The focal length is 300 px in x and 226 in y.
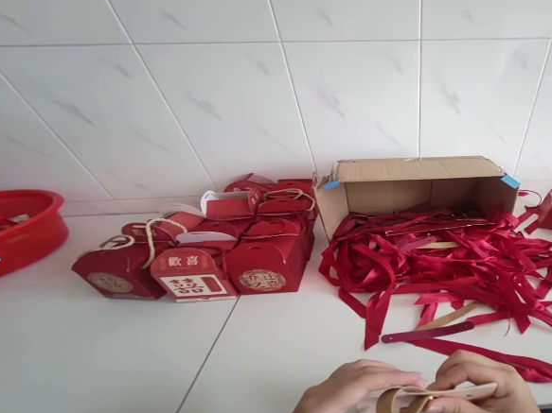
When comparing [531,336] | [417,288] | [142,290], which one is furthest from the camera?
[142,290]

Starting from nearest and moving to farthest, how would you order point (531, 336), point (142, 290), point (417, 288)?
point (531, 336), point (417, 288), point (142, 290)

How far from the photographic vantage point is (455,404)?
188 millimetres

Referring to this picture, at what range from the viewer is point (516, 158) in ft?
1.920

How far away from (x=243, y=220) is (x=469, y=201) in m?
0.473

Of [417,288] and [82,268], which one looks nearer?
[417,288]

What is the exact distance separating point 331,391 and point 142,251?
0.463m

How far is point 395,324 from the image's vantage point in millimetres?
397

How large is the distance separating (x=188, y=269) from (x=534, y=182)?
78.1 centimetres

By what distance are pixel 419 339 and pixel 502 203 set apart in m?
0.353

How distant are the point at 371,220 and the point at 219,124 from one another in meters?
0.424

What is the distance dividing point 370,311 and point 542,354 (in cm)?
24.9

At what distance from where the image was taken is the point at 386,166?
1.644 feet

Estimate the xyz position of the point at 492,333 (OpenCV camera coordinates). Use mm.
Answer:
(279, 234, 325)

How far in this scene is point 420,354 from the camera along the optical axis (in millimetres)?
348

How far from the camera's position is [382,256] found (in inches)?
18.45

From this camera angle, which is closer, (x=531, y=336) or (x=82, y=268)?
(x=531, y=336)

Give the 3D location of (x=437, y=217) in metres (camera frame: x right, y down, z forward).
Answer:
(0.309, 0.026, 0.538)

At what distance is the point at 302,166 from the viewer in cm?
77.5

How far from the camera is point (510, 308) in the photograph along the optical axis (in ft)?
1.107

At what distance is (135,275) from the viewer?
0.581 meters

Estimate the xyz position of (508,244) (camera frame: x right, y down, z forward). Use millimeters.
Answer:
(393, 87, 424)

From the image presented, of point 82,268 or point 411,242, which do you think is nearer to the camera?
point 411,242
